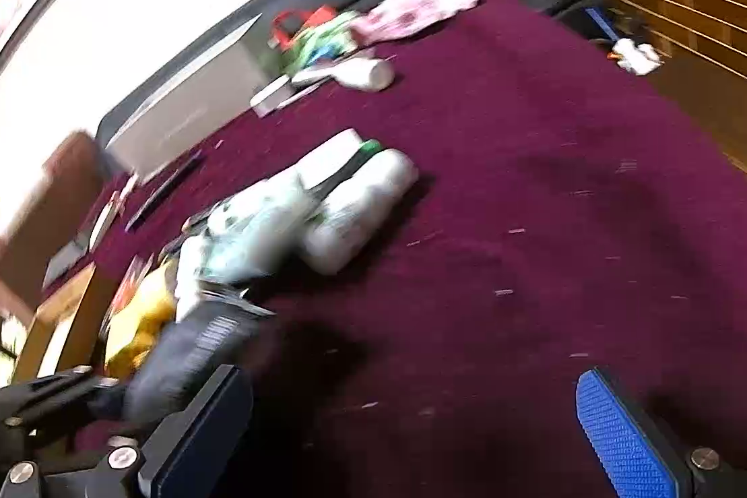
What length does the white bottle near (355,211) have, in centimetres?
9 cm
Does the width of the white bottle near (355,211) exceed 2.1 cm?
Yes
Say the depth of the white bottle near (355,211). I need it in centimetres.
23 cm
Estimate the distance from the camera to the pink cloth near (422,4). I need it in centimetres.
45 cm
